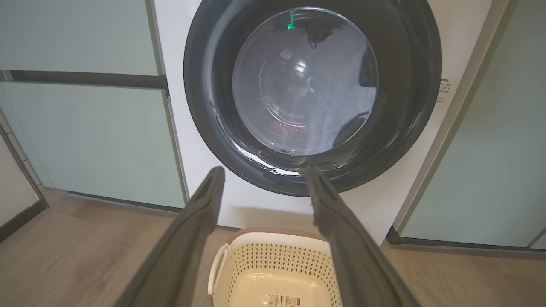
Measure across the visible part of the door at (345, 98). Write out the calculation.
Real size ≈ 46.9 cm
Edges: (187, 98), (435, 98)
Size in pixels = 435 − 187 = 248 px
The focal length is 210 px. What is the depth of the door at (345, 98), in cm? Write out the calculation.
Distance = focal length × real size ÷ size in pixels = 210 × 46.9 ÷ 248 = 39.7 cm
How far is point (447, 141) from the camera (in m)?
0.447
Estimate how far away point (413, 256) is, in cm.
64.0
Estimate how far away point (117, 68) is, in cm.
46.2
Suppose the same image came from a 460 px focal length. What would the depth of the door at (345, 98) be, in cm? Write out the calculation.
Distance = focal length × real size ÷ size in pixels = 460 × 46.9 ÷ 248 = 87.0 cm
